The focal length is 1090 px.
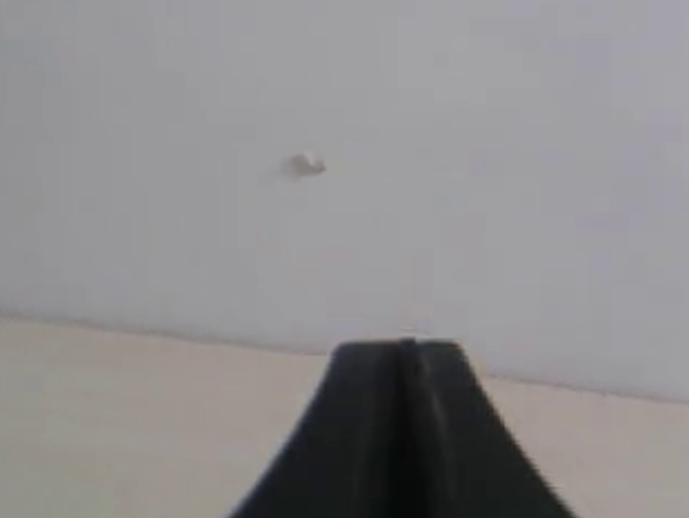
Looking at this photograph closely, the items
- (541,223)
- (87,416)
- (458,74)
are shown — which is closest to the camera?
(87,416)

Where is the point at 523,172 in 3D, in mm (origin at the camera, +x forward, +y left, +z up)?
(676, -112, 54)

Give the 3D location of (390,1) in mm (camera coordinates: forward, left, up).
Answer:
(610, -26, 146)

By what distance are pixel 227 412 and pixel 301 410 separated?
0.045m

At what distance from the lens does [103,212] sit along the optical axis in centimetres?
64.2

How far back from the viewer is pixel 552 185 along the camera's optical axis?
2.245ft

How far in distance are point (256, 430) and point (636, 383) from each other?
29.6cm

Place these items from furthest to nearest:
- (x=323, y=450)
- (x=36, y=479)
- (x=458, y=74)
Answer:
(x=458, y=74)
(x=36, y=479)
(x=323, y=450)

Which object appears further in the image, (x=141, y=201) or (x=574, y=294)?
(x=574, y=294)

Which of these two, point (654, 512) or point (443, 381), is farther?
point (654, 512)

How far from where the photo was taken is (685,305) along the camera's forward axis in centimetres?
74.6

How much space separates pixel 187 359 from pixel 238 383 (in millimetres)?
36

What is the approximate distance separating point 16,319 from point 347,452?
59.6 centimetres

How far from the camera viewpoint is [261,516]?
8.4cm

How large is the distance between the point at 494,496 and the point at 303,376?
59.7 centimetres

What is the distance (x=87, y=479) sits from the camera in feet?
1.765

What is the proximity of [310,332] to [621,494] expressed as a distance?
21.0 centimetres

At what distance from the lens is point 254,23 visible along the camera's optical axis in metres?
0.603

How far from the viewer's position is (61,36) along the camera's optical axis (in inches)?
23.22

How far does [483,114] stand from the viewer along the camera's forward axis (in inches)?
25.72

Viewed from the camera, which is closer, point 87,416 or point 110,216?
point 87,416

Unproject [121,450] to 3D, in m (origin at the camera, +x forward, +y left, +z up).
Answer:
(0.565, 0.110, -0.093)

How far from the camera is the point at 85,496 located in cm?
52.6
